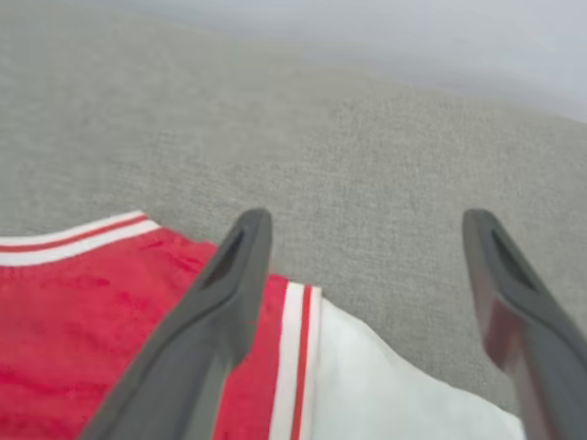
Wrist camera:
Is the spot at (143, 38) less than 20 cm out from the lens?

nope

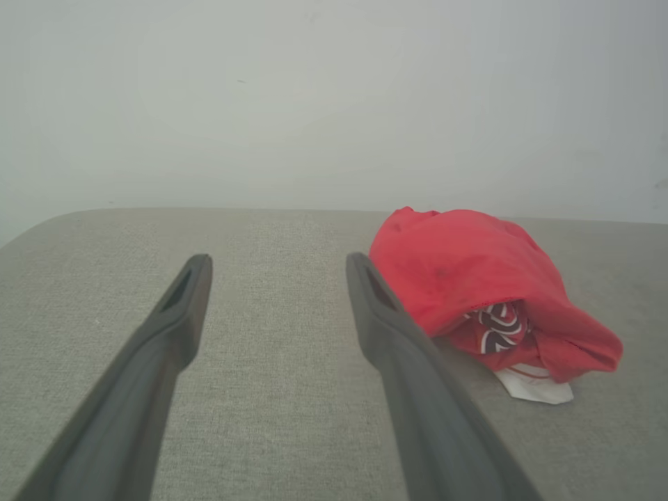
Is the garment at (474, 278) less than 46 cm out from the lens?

yep

